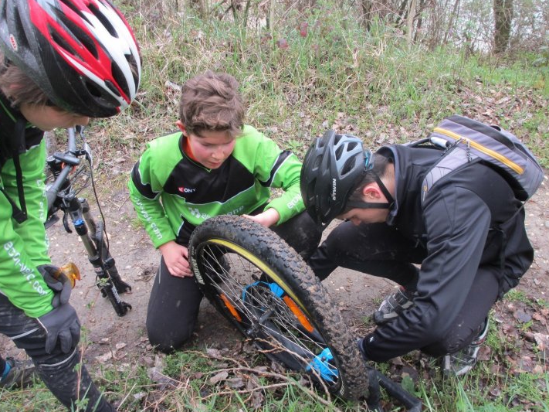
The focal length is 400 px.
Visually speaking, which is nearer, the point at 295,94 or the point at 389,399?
the point at 389,399

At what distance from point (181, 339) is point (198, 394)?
571mm

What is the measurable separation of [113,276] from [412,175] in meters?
2.27

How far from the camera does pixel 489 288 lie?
232 centimetres

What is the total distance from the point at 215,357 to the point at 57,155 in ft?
4.95

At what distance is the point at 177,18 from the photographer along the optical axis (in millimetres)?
5854

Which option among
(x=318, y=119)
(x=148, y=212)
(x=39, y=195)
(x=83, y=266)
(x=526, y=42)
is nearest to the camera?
(x=39, y=195)

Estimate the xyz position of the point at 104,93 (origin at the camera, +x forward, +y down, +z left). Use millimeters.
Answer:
(1687, -464, 705)

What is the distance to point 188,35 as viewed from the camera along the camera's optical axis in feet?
18.3

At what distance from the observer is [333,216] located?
206cm

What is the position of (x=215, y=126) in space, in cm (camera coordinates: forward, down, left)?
(214, -42, 31)

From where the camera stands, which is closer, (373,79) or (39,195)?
(39,195)

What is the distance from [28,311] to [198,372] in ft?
3.43

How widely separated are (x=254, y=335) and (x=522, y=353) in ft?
5.72

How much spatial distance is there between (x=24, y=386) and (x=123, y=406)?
0.67 m

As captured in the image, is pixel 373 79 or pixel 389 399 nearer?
pixel 389 399

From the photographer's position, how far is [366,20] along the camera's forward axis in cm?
648

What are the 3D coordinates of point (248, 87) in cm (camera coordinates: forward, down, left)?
(517, -150, 33)

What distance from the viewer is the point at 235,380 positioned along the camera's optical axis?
231cm

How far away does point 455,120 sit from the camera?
2.18 metres

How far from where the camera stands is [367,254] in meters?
2.75

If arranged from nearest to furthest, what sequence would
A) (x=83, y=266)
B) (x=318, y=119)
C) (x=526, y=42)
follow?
1. (x=83, y=266)
2. (x=318, y=119)
3. (x=526, y=42)

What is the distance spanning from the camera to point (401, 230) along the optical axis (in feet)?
7.78
